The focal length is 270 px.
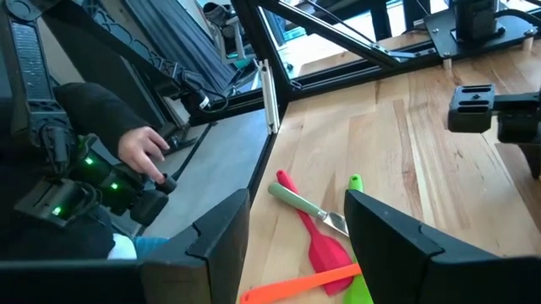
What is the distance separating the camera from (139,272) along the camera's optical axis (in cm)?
3.4

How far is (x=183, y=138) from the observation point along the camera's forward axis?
8.948 ft

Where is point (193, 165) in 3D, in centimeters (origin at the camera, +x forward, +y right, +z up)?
(225.9, -67.1, -10.9)

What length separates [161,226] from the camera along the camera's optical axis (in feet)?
5.938

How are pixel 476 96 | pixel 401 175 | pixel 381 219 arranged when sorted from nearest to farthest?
pixel 381 219 → pixel 476 96 → pixel 401 175

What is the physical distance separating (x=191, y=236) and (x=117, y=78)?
8.992ft

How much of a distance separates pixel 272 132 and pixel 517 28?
1.429ft

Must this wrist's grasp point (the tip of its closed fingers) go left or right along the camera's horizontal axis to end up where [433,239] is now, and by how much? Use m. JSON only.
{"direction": "right", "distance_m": 0.027}

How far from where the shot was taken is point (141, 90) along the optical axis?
2.385 meters

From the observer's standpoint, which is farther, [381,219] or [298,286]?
[298,286]

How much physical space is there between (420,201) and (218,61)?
9.825 ft

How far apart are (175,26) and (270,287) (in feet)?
9.279

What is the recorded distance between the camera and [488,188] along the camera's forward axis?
28.4 cm

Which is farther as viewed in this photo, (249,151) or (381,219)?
(249,151)

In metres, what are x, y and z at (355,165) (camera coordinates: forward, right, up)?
(0.386, 0.113, -0.020)

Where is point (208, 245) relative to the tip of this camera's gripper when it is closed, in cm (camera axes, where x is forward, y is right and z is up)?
(-4.6, -2.6, -0.3)

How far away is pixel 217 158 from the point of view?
2186 mm

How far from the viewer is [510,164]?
294 mm

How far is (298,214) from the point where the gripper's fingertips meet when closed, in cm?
25.9

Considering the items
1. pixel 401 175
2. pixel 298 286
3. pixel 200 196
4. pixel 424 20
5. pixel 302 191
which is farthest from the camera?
pixel 200 196

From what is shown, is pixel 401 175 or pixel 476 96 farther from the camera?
pixel 401 175

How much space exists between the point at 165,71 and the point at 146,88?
207.3 centimetres

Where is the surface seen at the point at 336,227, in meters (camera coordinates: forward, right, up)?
(0.318, 0.070, -0.088)

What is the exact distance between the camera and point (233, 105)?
0.689 metres

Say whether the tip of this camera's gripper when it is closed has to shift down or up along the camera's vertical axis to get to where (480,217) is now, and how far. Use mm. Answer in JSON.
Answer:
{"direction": "down", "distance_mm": 46}

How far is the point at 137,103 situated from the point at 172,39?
0.688 metres

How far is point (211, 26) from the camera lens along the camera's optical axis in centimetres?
230.7
